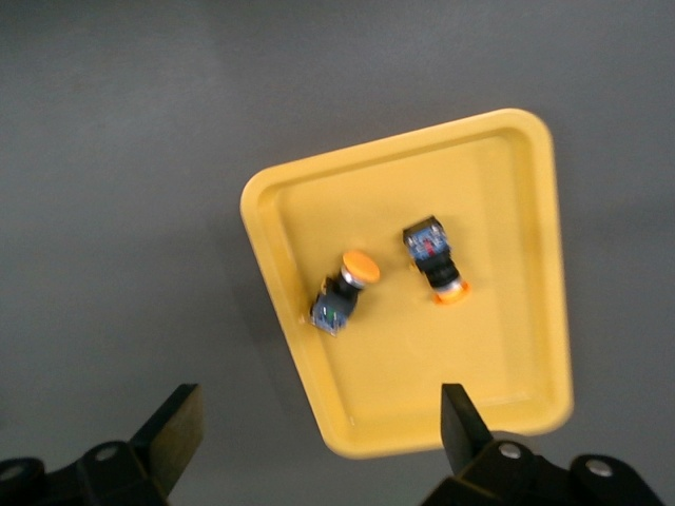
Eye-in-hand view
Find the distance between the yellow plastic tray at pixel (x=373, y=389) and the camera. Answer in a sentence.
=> The yellow plastic tray at pixel (x=373, y=389) is at a depth of 46cm.
